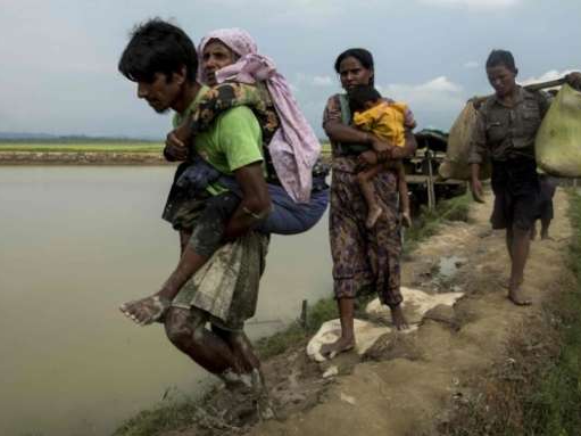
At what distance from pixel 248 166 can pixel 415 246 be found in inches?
244

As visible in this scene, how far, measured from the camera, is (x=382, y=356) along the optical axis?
10.7ft

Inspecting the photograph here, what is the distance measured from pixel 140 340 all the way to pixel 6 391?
1257mm

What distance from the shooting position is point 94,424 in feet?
12.8

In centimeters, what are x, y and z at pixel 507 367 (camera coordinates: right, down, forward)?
(115, 79, 321)

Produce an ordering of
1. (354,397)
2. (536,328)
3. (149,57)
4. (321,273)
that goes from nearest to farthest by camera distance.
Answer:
(149,57) → (354,397) → (536,328) → (321,273)

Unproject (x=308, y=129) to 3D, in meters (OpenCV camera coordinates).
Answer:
(0.06, -0.31, 2.04)

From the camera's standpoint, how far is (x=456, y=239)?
834 centimetres

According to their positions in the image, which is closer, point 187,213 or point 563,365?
point 187,213

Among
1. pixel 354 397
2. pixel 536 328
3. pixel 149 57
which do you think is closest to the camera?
pixel 149 57

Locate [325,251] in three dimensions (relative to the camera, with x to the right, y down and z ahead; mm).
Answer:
(570, 538, 9652)

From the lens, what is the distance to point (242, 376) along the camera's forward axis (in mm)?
2233

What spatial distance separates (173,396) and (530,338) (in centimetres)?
247

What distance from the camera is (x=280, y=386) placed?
330cm

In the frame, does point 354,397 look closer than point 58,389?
Yes

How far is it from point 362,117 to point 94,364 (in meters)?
3.03

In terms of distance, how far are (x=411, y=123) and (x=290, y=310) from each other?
3.42 meters

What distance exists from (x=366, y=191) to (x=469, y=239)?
5.59 m

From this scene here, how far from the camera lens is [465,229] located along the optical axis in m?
9.33

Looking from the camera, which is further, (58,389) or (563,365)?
(58,389)

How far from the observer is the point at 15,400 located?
408cm

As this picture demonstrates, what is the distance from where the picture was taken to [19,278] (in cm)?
682

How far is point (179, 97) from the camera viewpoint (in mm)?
1878
